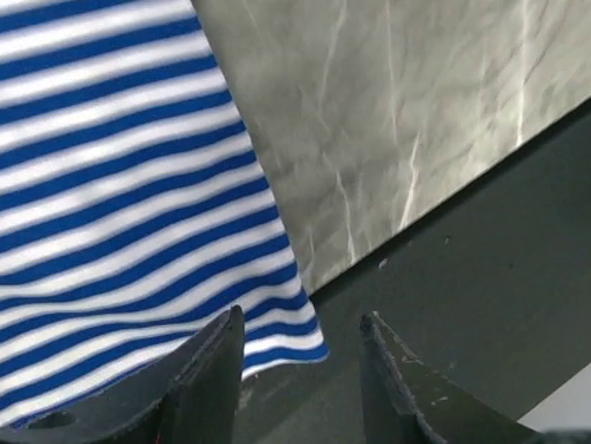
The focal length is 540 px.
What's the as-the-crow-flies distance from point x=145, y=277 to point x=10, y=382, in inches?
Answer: Looks like 2.0in.
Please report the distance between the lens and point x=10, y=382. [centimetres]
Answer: Estimated at 16.0cm.
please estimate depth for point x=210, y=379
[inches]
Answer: I'd estimate 4.2in.
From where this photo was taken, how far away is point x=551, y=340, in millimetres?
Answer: Point x=551, y=340 sits about 231mm away.
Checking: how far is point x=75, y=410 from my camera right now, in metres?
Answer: Looks like 0.081m.
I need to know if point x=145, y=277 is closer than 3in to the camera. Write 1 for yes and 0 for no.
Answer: 0
